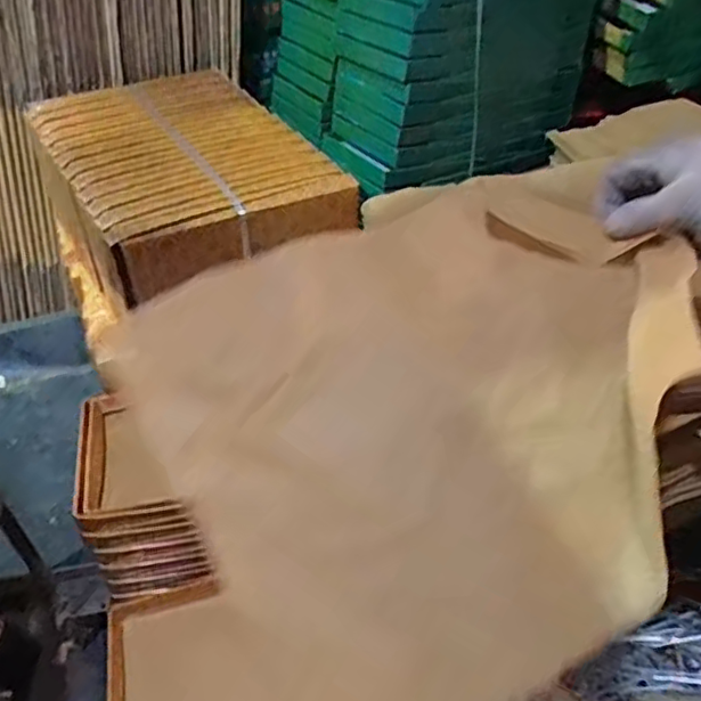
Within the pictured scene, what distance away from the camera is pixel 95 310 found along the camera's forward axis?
112.2cm

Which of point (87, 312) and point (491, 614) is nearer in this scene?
point (491, 614)

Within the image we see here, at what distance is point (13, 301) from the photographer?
5.226 feet

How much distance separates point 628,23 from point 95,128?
103.5 centimetres

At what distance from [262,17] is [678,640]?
4.551 feet

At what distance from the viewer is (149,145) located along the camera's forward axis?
1074 millimetres

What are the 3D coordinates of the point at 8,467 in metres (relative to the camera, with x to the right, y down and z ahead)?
(-0.739, 0.255, 1.478)

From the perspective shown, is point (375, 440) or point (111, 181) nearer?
point (375, 440)

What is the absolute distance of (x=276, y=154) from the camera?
1035 mm

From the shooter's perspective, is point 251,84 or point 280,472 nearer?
point 280,472

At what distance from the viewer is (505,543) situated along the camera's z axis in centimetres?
44.0

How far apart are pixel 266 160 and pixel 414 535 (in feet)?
2.36

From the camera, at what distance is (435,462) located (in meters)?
0.45

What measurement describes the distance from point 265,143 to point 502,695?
87.0cm

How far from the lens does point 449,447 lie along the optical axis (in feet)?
1.47

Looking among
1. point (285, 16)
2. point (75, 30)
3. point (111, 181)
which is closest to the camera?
point (111, 181)

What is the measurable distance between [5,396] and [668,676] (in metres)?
1.50

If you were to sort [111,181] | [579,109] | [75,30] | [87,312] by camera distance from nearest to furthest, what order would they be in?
[111,181] < [87,312] < [75,30] < [579,109]

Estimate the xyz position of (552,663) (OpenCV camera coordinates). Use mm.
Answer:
(130, 202, 433)

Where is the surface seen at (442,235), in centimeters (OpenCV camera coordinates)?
(7.2, -9.0, 53.9)

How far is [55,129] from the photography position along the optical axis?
1115mm

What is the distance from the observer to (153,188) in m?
0.97

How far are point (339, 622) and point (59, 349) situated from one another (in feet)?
4.61
